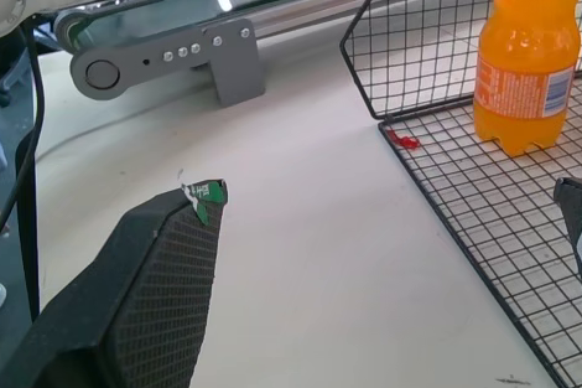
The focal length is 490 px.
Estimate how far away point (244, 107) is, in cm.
41.5
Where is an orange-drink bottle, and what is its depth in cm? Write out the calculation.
Location: (525, 55)
Edges: (490, 13), (578, 27)
Size in the image = sqrt((578 - 490)^2 + (27 - 13)^2) = 89 px
Real size ≈ 5.1 cm
Distance = focal length * real size / size in the image = 490 * 5.1 / 89 = 28.1 cm
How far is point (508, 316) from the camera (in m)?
0.233
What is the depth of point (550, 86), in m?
0.295
